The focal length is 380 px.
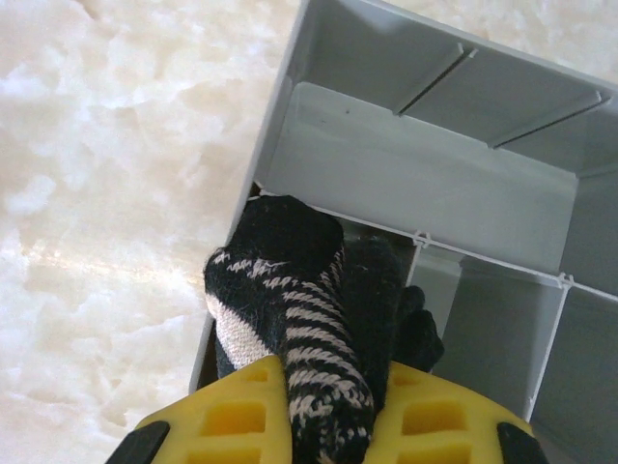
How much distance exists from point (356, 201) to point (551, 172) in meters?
0.123

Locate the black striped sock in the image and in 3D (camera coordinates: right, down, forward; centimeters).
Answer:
[290, 290], at (-0.5, 1.4, 9.6)

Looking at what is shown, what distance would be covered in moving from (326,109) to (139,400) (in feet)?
0.614

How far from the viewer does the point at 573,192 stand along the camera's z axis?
0.755 ft

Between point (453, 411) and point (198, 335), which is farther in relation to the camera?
point (198, 335)

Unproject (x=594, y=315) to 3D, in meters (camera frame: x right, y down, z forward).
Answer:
(0.146, 0.041, 0.193)

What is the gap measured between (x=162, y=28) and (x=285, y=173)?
0.102 metres

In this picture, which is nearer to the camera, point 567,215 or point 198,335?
point 198,335

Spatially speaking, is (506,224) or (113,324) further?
(506,224)

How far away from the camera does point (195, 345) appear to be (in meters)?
0.204

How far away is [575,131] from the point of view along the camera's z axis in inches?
7.16

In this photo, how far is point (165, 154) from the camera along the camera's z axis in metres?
0.202

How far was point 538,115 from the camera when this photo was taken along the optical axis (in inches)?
6.96

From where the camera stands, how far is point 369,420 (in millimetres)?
61

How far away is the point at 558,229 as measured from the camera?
23.0 centimetres

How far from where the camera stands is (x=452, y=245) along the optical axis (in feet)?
0.726

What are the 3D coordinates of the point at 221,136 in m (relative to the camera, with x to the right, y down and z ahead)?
(-0.048, -0.054, 0.206)

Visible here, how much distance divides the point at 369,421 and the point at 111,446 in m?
0.195
